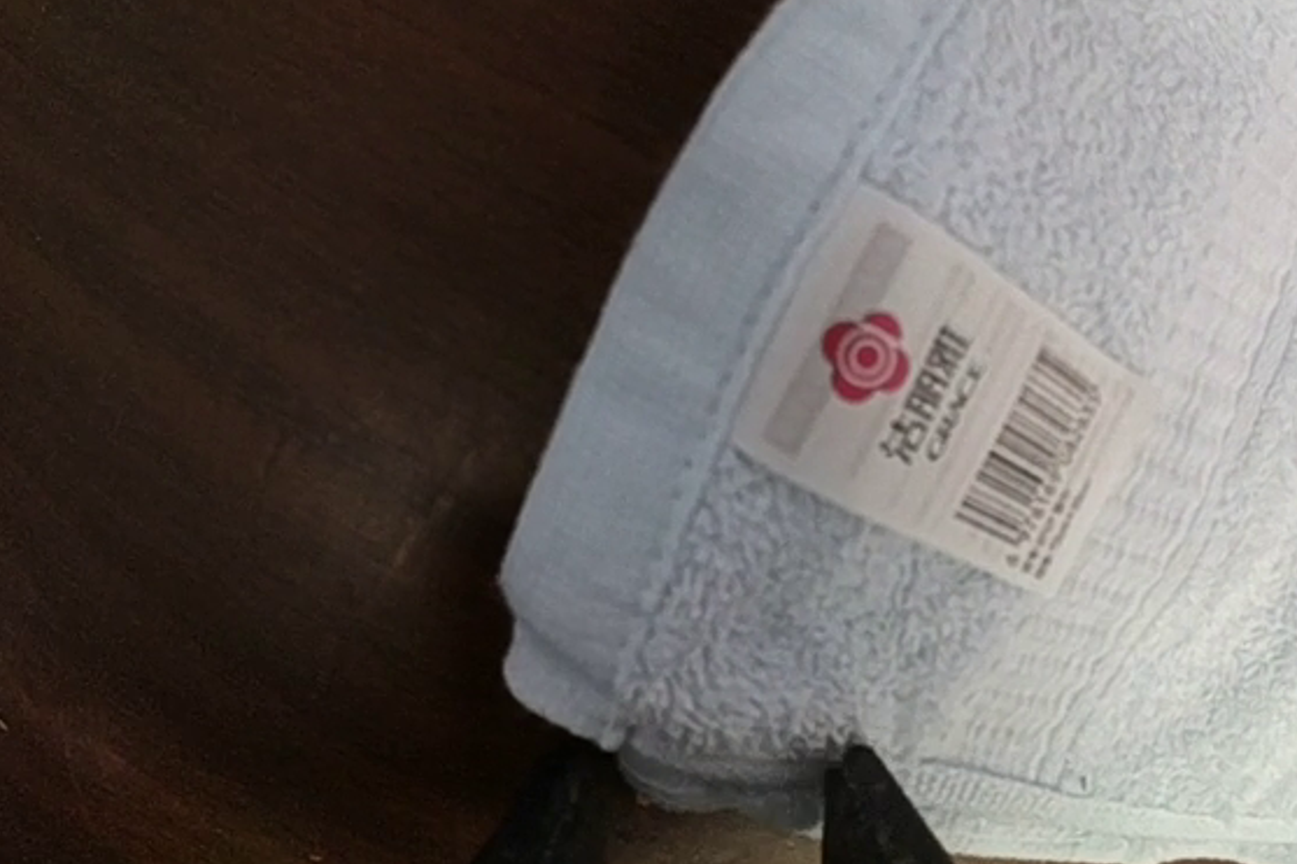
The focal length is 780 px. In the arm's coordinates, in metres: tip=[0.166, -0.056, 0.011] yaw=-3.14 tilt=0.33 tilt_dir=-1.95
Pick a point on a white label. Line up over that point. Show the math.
White label: pixel (941, 397)
Going straight down, the gripper lands at: (712, 783)
Error right in the picture ≈ 0.023 m
Error up in the picture ≈ 0.052 m
Picture right, in the arm's axes = (cos(yaw), sin(yaw)) = (cos(-3.14), sin(-3.14)) = (-1.000, -0.002)
Picture up, in the arm's axes = (-sin(yaw), cos(yaw)) = (0.002, -1.000)
Move = error right × picture right + error up × picture up = 0.023 × (-1.000, -0.002) + 0.052 × (0.002, -1.000) = (-0.023, -0.052) m
Goal = tip + move = (0.166, -0.056) + (-0.023, -0.052) = (0.143, -0.108) m
Length of the move = √((-0.023)² + (-0.052)²) = 0.057 m
Lined up before the move (within 0.02 m)? 0.057 ≥ 0.02, so no
